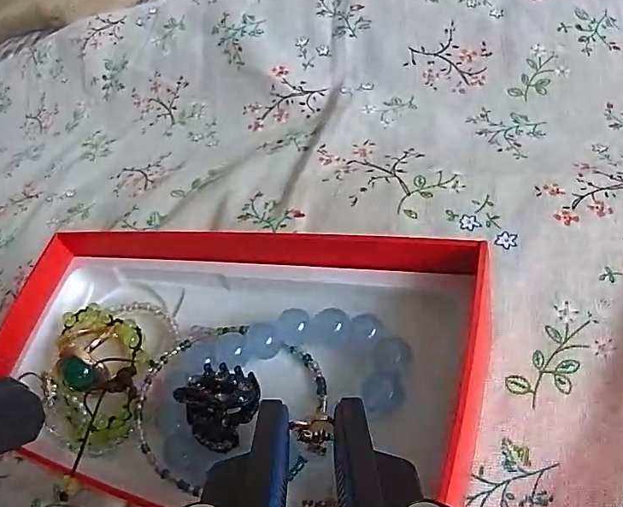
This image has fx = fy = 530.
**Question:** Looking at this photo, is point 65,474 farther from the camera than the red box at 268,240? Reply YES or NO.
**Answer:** NO

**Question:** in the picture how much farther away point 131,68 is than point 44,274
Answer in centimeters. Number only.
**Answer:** 20.6

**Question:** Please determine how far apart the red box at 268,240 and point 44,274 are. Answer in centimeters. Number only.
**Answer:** 10.6

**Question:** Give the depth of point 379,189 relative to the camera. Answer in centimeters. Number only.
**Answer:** 24.5

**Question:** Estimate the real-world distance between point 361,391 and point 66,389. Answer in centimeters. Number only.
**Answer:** 11.2

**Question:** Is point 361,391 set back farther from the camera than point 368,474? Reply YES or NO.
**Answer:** YES

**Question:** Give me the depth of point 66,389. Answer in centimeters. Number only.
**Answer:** 17.7

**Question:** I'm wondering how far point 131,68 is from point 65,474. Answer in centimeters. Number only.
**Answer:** 36.5

